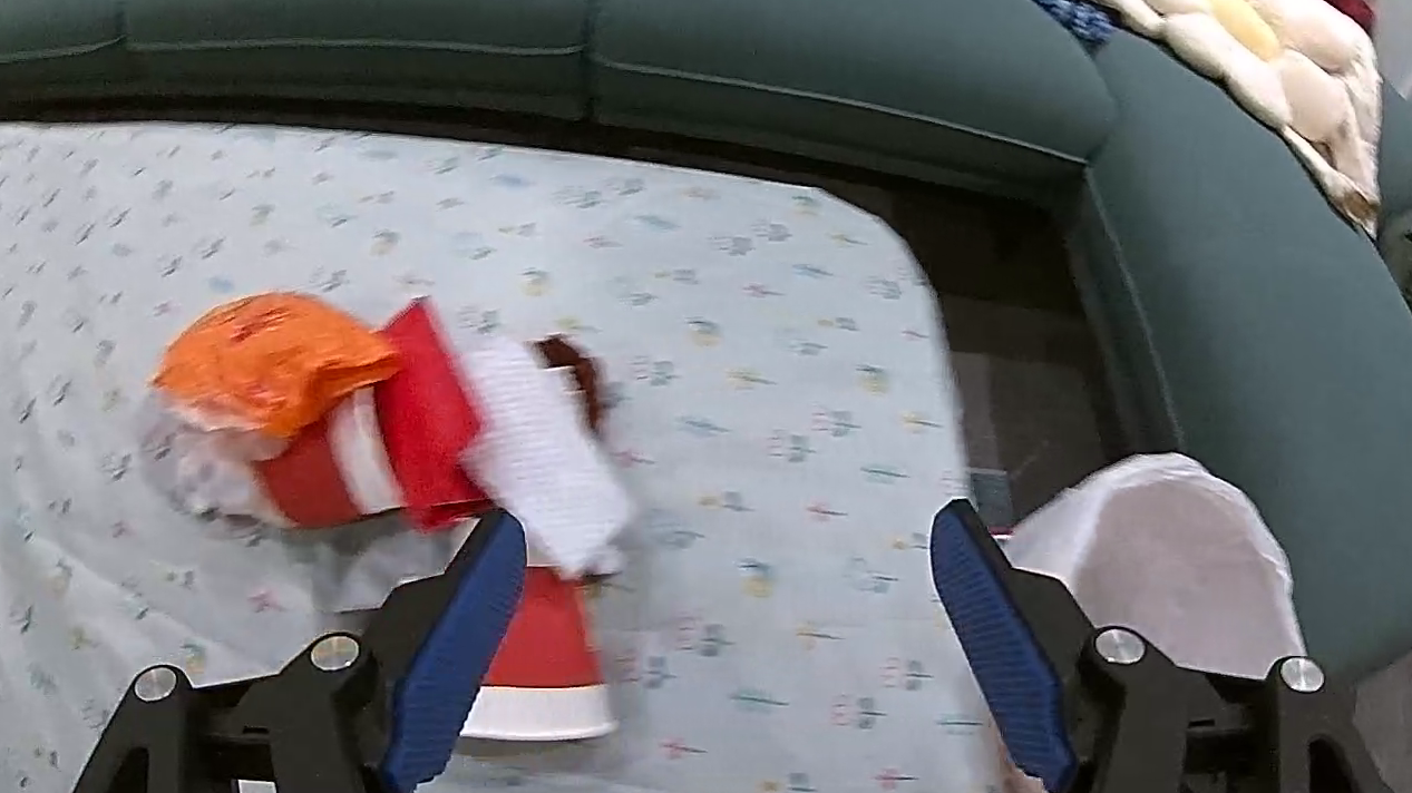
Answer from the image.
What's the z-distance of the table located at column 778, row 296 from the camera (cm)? roughly 40.2cm
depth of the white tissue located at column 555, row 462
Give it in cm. roughly 26.2cm
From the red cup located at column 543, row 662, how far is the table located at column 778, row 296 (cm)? roughly 24.5cm
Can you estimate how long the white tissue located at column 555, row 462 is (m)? roughly 0.100m
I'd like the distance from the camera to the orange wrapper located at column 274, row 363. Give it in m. roughly 0.225m
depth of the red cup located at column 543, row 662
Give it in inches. roughly 9.1in
